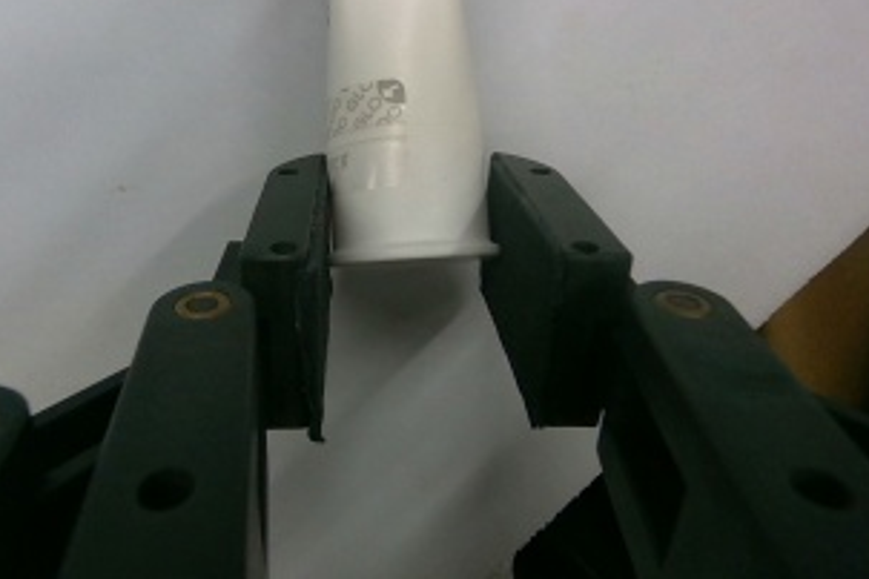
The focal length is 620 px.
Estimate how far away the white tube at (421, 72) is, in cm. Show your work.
True size ≈ 1.9 cm
Opposite edges: (327, 78), (473, 70)
Apparent size = √((473 - 327)² + (78 - 70)²) = 146 px
Distance from the camera = focal length · true size / apparent size = 620 · 1.9 / 146 = 8.1 cm
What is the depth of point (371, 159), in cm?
7.8
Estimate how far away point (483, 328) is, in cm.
11.3
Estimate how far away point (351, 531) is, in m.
0.113
